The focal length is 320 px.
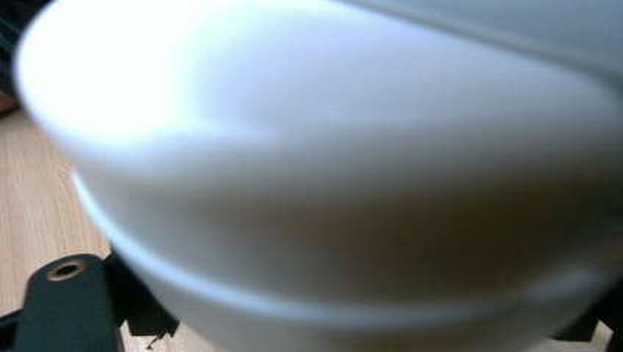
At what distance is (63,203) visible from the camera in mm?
179

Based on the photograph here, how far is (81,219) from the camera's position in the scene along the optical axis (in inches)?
6.64

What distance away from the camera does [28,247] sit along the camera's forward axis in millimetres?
160

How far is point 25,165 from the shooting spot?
0.680 feet

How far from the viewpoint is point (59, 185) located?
0.623 feet

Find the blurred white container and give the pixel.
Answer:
(323, 169)

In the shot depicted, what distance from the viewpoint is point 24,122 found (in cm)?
24.5

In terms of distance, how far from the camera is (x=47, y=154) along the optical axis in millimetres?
212
